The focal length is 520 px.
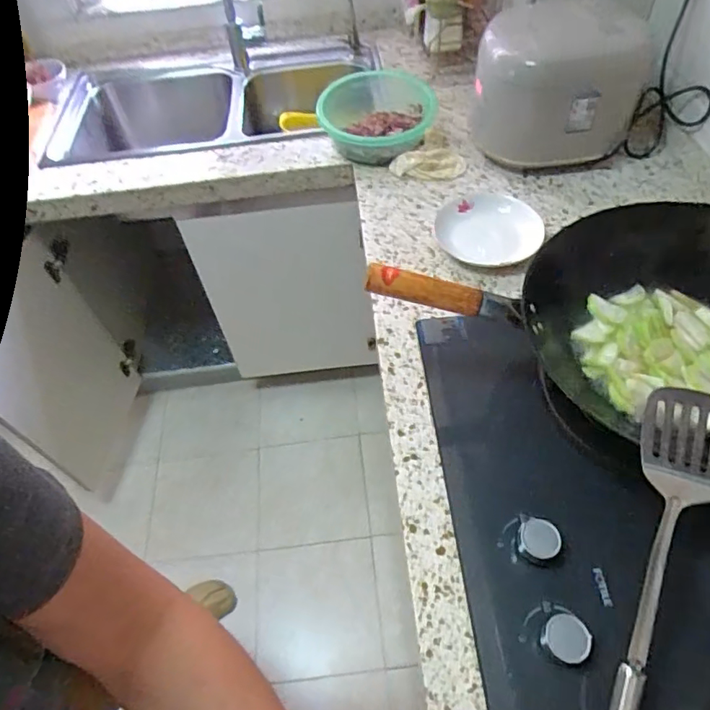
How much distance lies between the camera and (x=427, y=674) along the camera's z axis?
0.50 m

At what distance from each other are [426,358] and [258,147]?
0.61 meters

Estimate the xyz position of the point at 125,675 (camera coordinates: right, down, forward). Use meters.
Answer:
(-0.140, 0.195, 0.316)

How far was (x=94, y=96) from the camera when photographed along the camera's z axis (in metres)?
1.23

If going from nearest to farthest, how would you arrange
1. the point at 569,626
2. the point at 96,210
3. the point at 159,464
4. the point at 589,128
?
the point at 569,626 < the point at 589,128 < the point at 96,210 < the point at 159,464

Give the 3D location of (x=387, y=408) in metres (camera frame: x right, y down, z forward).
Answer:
(0.043, 0.070, 0.679)

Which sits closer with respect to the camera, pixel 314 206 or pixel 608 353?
pixel 608 353

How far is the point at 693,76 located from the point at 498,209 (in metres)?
0.42

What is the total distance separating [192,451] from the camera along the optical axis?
146.1 cm

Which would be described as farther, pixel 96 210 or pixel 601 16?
pixel 96 210

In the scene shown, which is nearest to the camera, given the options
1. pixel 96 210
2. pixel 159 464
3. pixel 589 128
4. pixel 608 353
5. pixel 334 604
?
pixel 608 353

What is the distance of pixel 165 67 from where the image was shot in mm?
1301

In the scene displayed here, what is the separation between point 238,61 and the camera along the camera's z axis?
1.24 metres

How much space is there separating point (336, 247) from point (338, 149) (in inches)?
9.66

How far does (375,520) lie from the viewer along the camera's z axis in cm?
136.9

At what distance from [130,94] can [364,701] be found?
5.174ft

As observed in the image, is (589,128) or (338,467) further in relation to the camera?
(338,467)

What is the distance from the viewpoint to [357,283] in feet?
4.20

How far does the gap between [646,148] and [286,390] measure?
1.12 meters

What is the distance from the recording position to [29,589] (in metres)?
0.27

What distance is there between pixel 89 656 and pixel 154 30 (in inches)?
55.27

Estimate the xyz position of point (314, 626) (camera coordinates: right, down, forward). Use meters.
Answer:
(-0.096, 0.653, 1.248)

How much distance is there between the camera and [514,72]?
848mm
